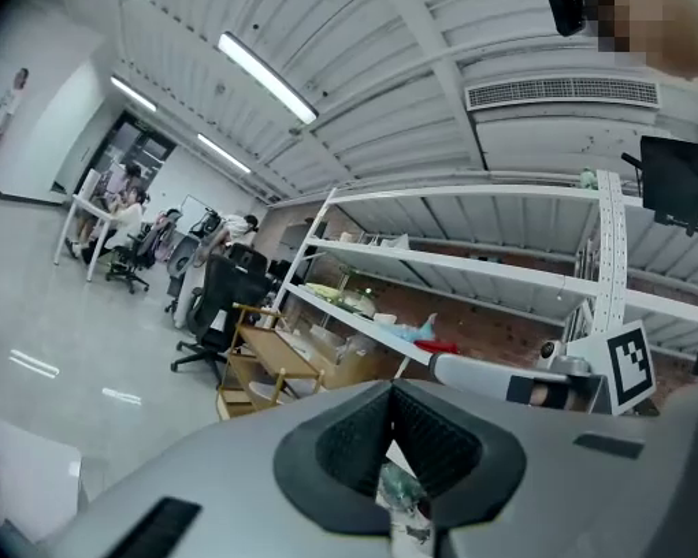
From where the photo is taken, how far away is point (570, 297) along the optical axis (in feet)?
1.761

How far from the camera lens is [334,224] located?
9.474 ft

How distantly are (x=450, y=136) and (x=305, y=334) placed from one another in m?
2.675

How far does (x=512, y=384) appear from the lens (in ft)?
0.356

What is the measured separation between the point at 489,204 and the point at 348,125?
203.1 centimetres

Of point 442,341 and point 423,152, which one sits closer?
point 442,341

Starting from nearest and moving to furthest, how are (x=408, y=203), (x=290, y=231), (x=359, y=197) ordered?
1. (x=408, y=203)
2. (x=359, y=197)
3. (x=290, y=231)

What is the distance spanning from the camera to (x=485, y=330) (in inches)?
44.92

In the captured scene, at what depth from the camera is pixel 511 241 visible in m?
1.096

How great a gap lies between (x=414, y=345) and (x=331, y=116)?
260.6 cm

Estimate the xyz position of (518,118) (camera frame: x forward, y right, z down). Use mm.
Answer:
(876, 1089, -1108)

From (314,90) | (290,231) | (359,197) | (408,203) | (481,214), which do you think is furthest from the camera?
(290,231)

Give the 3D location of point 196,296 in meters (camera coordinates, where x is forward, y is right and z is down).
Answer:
(1.604, -1.297, 0.146)

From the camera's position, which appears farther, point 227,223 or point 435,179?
point 227,223

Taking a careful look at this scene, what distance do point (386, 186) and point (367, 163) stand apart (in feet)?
2.156

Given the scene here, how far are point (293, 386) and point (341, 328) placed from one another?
0.865 metres

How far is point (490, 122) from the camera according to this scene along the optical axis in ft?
3.339

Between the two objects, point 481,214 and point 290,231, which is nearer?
point 481,214

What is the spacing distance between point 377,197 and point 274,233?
3711 millimetres

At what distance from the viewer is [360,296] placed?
1.505 meters

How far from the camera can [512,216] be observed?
2.927 feet

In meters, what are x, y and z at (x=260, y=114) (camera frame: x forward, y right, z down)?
(2.488, -1.378, -2.366)

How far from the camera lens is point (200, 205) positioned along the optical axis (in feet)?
14.505
